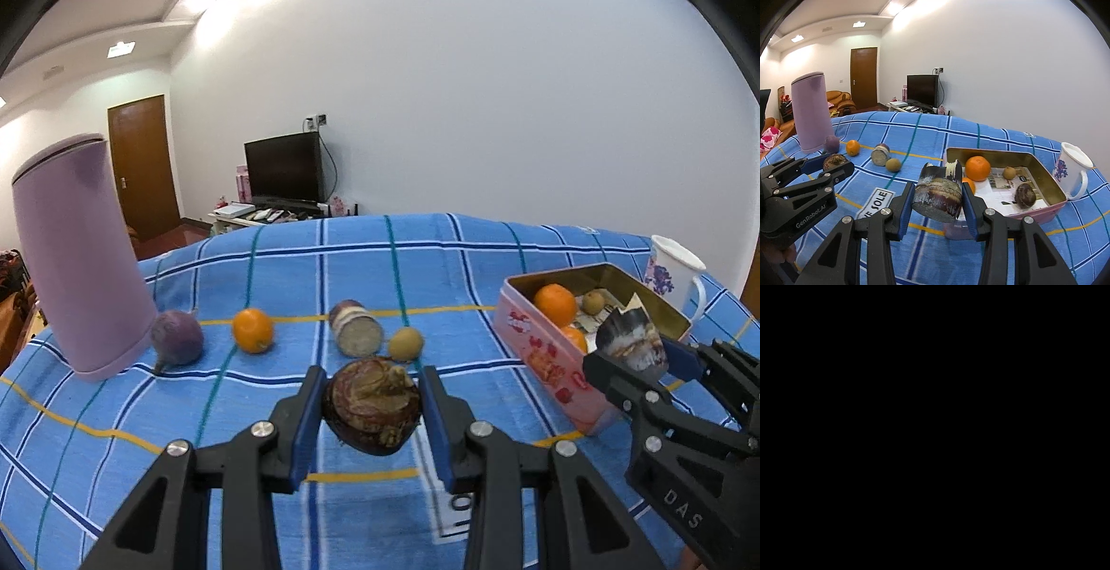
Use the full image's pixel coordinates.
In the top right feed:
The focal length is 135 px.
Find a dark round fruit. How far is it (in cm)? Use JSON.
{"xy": [1025, 196], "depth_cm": 16.7}
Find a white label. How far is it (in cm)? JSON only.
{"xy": [876, 202], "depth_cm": 17.9}
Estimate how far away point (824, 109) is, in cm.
28.1
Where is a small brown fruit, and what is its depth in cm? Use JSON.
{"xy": [1009, 172], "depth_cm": 23.3}
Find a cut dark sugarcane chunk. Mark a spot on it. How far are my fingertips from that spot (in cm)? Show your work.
Where the fingertips would meet: pixel (937, 188), depth ≈ 12.9 cm
Cut dark sugarcane chunk: pixel (938, 193), depth ≈ 9.1 cm
Forward = object depth − fingertip depth = 9.1 − 12.9 = -3.8 cm
Right of the fingertips ≈ 0.1 cm
Down from the fingertips ≈ -0.7 cm
Total distance = √(forward² + right² + down²) = √((-3.8)² + 0.1² + (-0.7)²) = 3.9 cm
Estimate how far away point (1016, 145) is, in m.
0.290
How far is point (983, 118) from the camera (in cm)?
135.6
